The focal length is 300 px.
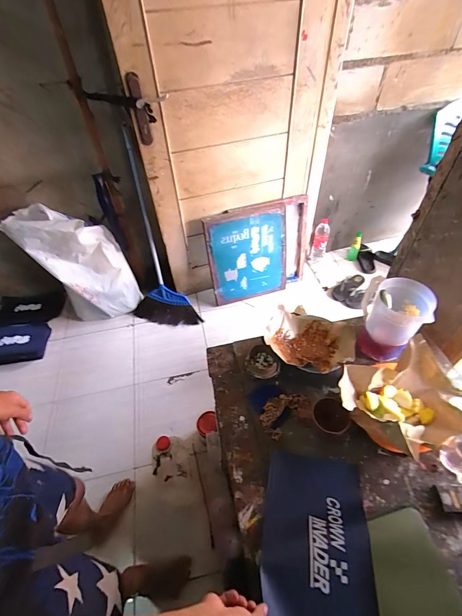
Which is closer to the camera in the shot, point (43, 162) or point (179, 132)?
point (179, 132)

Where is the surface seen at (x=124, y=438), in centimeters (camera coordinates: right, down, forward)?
(-51.8, 63.7, 146.6)

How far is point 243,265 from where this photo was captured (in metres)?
1.87

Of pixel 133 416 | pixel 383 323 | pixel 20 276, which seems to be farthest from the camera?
pixel 20 276

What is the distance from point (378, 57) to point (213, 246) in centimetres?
124.8

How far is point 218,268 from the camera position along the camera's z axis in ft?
6.07

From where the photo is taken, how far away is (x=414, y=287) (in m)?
0.78

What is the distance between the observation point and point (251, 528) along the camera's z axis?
0.63 metres

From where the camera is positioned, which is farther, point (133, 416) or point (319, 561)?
point (133, 416)

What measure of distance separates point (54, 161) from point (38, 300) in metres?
1.02

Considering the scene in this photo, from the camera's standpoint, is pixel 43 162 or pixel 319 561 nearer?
pixel 319 561

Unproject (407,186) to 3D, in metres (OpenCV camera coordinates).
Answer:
(1.135, -0.780, 1.934)

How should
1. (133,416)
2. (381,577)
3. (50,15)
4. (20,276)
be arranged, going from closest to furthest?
(381,577), (50,15), (133,416), (20,276)

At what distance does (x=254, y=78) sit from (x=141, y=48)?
1.621 ft

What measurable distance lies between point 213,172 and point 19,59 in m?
0.88

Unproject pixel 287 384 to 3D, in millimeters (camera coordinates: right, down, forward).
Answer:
(164, 222, 871)

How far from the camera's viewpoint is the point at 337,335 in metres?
0.90

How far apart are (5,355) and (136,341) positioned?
762mm

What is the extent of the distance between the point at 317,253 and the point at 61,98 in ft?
5.89

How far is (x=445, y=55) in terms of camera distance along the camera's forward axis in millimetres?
1536

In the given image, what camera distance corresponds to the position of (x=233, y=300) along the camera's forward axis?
2.00 m

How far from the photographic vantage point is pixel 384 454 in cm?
72.2

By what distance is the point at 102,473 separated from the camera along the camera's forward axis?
134.8 cm
